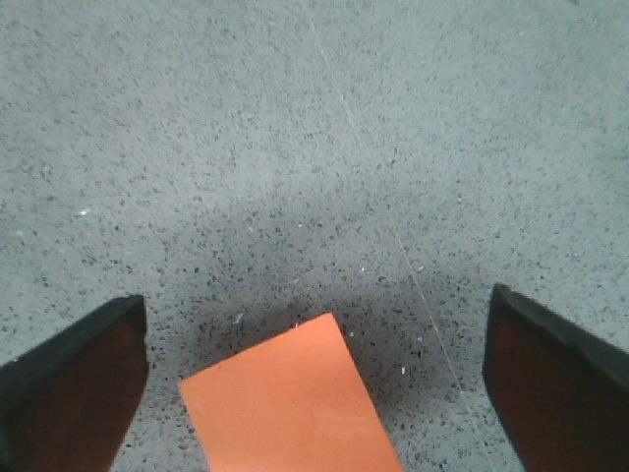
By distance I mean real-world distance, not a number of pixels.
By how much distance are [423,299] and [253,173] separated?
114 mm

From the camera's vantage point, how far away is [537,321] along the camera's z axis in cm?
8.3

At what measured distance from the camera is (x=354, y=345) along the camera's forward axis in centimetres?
23.8

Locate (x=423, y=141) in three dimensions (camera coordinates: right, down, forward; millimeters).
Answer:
(66, -45, 294)

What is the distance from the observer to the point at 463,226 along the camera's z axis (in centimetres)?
27.4

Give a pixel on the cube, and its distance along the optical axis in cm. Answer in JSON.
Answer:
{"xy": [290, 407], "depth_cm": 16.4}

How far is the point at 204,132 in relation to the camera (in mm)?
275

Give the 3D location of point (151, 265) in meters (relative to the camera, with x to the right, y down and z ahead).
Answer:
(-0.081, 0.026, 0.239)

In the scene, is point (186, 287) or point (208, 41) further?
point (208, 41)

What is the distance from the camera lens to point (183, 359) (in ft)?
0.73

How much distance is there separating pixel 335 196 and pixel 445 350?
0.326ft

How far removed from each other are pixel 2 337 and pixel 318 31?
0.25 meters

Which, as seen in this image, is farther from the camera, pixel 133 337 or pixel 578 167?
pixel 578 167

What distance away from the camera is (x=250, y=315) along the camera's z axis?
0.24 meters

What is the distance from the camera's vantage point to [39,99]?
0.27 metres

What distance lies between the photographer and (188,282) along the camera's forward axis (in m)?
0.24

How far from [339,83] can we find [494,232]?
0.427ft

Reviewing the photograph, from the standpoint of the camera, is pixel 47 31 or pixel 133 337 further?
pixel 47 31
